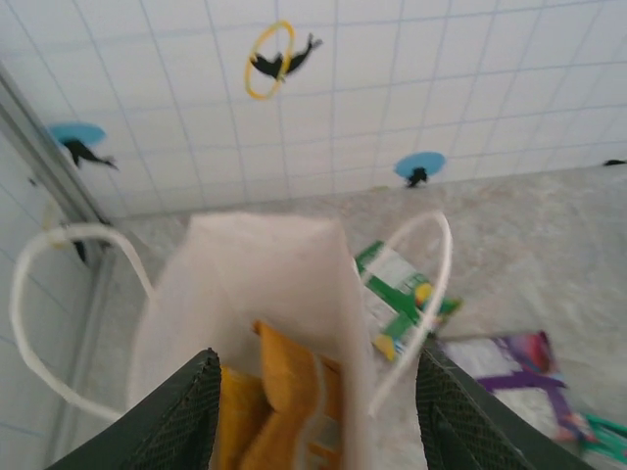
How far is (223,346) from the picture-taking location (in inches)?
15.27

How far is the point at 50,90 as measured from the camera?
0.48 m

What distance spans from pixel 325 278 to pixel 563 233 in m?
0.47

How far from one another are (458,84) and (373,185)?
216 mm

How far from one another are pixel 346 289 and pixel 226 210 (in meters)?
0.41

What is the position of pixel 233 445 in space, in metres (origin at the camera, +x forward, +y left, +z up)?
(0.336, 0.069, -0.183)

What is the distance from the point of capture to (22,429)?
45.6cm

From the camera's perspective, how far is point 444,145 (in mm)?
642

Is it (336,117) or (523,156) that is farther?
(523,156)

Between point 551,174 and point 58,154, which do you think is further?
point 551,174

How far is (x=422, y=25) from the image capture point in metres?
0.48

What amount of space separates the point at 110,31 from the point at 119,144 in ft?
0.54

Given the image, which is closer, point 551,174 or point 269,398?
point 269,398

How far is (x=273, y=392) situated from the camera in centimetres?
33.4

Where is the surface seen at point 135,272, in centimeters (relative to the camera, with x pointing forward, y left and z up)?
(58.8, 27.2, -5.5)

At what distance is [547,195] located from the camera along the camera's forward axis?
0.66 meters

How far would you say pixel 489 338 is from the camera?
1.654 feet

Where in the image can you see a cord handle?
(447, 257)
